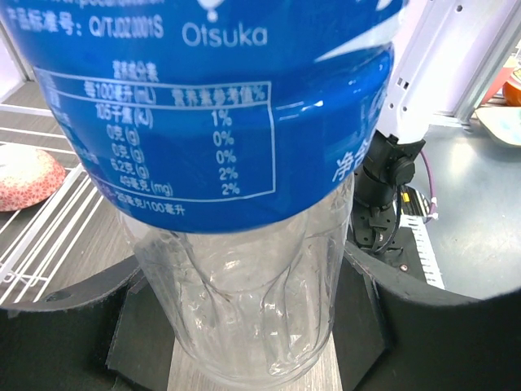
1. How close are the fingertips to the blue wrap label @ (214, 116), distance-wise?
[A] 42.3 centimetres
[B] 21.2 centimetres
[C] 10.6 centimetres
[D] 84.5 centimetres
[C] 10.6 centimetres
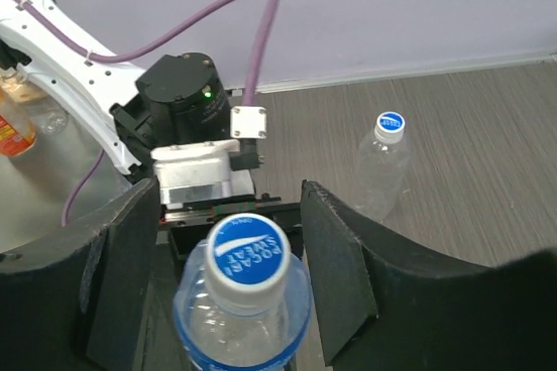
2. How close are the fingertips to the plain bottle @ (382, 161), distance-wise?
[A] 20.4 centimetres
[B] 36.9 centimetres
[B] 36.9 centimetres
